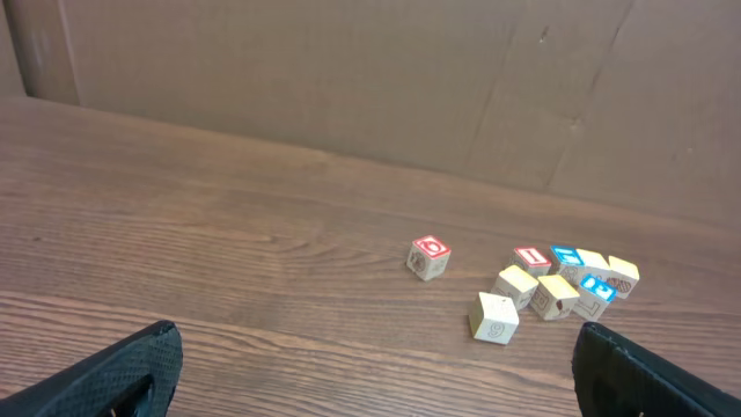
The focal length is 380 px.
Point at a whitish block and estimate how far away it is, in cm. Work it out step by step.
Location: (496, 317)
Edges: (469, 314), (518, 323)
Apparent size = √((518 - 469)² + (323 - 314)²) = 50 px
Real size ≈ 4.1 cm
Depth = focal length × real size / apparent size = 380 × 4.1 / 50 = 31.2 cm
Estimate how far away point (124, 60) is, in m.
0.56
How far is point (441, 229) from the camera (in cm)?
47.1
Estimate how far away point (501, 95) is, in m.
0.56
